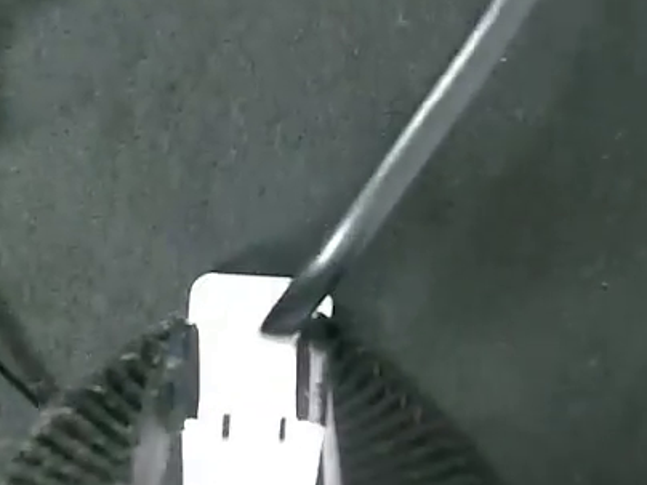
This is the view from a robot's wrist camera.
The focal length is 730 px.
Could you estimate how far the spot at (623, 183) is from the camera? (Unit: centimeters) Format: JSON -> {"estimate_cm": 17.2}
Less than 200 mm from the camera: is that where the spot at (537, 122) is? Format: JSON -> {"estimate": true}
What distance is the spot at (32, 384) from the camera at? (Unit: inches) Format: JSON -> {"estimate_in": 6.6}
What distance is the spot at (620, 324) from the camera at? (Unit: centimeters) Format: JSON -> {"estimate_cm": 18.1}
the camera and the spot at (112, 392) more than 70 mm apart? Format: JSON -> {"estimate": true}
